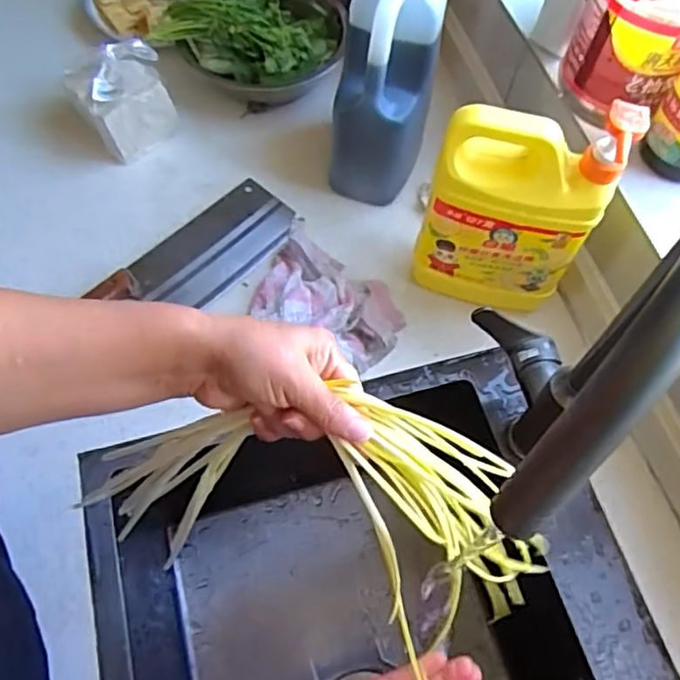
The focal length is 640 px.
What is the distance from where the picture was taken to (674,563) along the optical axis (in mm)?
583

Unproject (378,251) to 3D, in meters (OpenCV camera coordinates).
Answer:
(0.041, -0.099, 0.705)

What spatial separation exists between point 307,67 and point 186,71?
0.150 m

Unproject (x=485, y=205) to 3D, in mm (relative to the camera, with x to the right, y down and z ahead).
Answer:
(121, -114, 535)

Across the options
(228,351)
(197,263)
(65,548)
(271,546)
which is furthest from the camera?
(271,546)

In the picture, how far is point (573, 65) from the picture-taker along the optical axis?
597 millimetres

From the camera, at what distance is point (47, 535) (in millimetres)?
561

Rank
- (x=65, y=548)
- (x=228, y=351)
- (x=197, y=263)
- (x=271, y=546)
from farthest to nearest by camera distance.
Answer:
(x=271, y=546)
(x=197, y=263)
(x=65, y=548)
(x=228, y=351)

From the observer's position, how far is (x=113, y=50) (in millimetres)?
685

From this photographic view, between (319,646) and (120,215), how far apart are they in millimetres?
530

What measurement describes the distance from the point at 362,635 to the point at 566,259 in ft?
1.536

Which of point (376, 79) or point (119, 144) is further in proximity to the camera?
point (119, 144)

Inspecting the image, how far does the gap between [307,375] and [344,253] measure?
349 millimetres

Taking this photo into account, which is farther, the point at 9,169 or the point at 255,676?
the point at 9,169

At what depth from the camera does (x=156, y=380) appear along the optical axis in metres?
0.382

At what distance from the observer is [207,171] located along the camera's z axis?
745 mm

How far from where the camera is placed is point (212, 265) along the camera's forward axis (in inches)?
26.83

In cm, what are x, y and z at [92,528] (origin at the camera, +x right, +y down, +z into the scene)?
(-21.4, 16.2, 56.3)

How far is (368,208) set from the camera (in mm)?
734

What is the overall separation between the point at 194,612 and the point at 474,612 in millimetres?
315

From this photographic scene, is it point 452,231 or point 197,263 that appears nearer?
point 452,231

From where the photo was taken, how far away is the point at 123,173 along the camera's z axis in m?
0.742

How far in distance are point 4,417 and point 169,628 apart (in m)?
0.402
